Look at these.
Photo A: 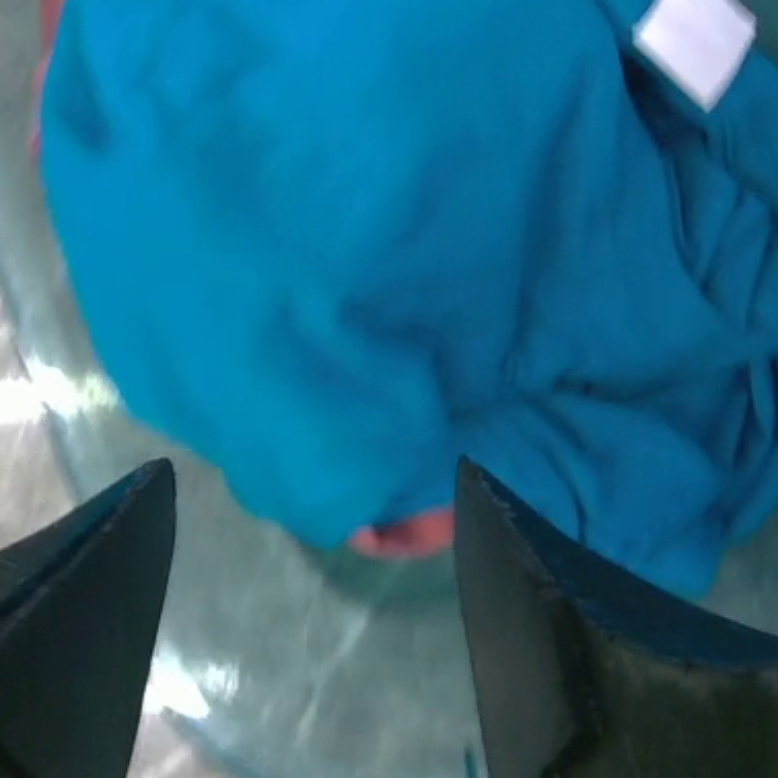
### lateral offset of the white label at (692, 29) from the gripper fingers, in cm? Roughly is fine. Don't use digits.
Nine centimetres right

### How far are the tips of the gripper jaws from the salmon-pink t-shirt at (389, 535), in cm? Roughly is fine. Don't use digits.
Twelve centimetres

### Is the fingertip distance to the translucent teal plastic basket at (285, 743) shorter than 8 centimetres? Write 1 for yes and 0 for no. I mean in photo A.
0

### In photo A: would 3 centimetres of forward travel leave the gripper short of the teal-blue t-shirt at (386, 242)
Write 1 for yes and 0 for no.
1

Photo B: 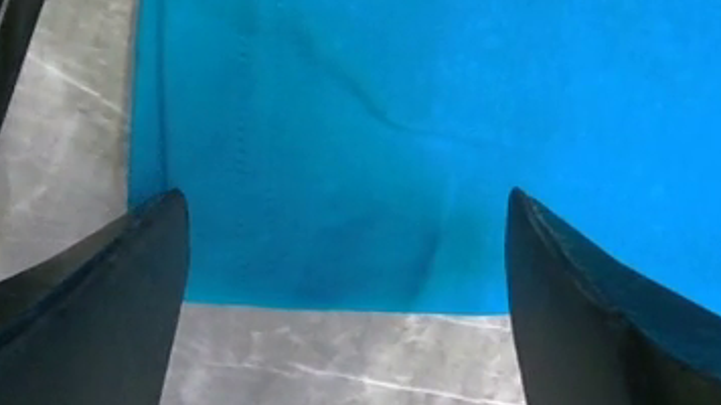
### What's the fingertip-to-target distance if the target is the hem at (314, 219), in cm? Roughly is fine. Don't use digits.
Three centimetres

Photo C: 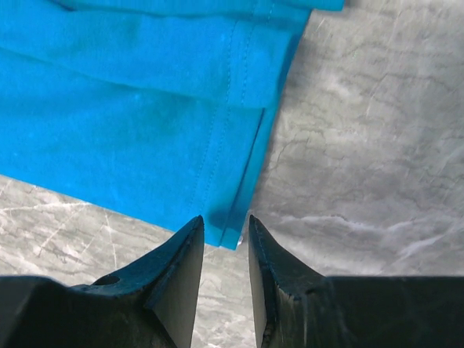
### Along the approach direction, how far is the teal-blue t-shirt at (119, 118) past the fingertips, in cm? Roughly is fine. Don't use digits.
Four centimetres

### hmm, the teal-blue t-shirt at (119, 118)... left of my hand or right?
Left

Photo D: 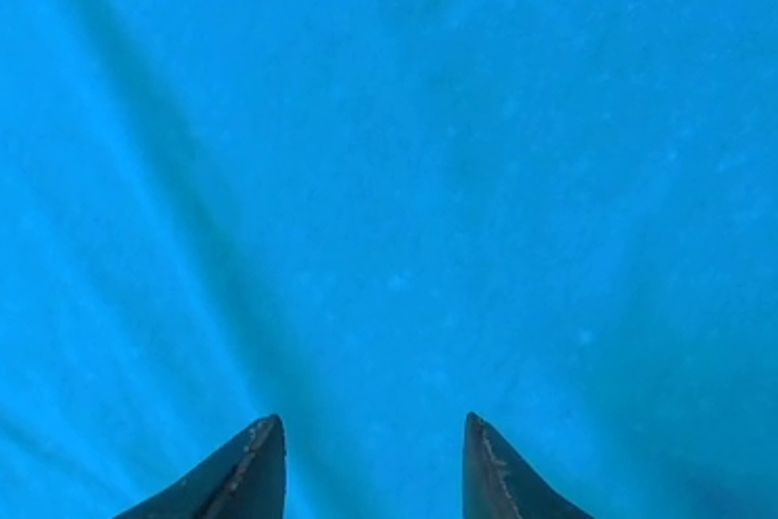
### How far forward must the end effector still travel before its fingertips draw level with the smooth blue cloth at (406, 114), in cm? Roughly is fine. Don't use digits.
Nine centimetres

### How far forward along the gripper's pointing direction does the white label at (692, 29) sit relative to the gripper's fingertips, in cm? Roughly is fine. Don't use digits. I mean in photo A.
Ten centimetres

